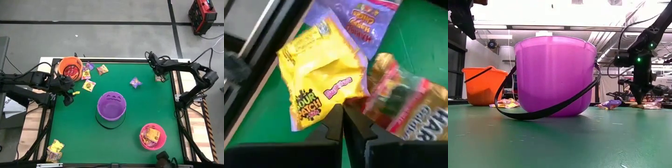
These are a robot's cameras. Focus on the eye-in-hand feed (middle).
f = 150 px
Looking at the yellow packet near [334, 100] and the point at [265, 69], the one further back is the point at [265, 69].
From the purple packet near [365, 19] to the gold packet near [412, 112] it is 8 cm.
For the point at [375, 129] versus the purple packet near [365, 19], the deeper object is the purple packet near [365, 19].
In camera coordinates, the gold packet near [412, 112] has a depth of 11 cm.
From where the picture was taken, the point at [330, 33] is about 11 cm away.
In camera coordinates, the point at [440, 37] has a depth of 11 cm.
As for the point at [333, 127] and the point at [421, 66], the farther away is the point at [421, 66].
